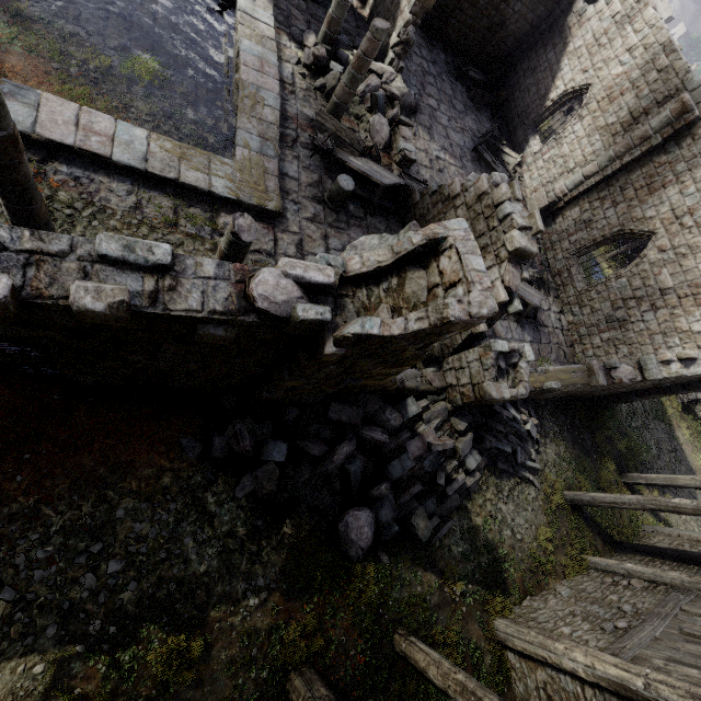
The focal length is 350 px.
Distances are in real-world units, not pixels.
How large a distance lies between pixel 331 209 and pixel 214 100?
4.70 metres

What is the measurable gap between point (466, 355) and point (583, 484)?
8.53 metres

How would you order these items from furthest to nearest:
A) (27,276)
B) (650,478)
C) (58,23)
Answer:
(650,478) → (58,23) → (27,276)

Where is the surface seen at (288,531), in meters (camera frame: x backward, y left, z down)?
(-7.22, 1.28, 3.74)

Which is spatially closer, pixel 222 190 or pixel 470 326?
pixel 470 326

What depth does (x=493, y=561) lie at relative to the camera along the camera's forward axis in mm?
9641

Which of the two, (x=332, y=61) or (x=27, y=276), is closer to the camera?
(x=27, y=276)

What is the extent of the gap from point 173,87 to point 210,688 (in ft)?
46.0

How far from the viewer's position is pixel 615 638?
7.73 metres

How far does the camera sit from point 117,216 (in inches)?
308

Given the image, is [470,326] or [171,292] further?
[470,326]

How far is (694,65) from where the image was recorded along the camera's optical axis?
40281 millimetres

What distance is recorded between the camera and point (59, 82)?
829 cm

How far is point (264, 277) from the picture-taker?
12.4 feet

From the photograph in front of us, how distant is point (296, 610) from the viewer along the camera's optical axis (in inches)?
265

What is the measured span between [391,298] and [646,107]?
18.3m

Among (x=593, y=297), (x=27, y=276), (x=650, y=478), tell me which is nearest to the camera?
(x=27, y=276)

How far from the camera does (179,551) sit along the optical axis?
6148 mm

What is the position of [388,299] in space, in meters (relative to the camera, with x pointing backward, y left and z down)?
(-4.53, -0.49, -0.66)

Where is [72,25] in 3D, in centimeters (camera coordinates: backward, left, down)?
(-909, 720, -842)

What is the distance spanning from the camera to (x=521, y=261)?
899cm

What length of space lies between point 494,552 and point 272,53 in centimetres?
1696

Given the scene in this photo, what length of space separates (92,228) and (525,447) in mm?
13241
